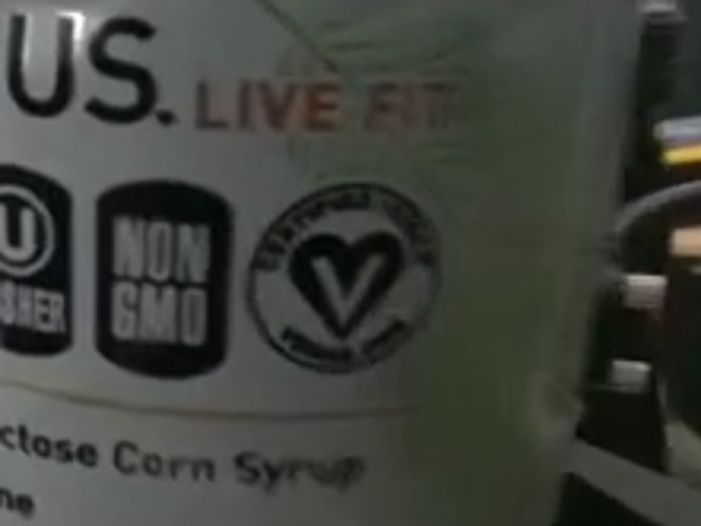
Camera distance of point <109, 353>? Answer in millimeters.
Approximately 65 mm.
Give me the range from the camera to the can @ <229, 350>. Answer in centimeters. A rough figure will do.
Roughly 6 cm.
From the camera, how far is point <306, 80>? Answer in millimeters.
61 mm, roughly.
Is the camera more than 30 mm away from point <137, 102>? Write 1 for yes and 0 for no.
1
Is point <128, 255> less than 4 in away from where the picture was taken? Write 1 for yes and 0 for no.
1
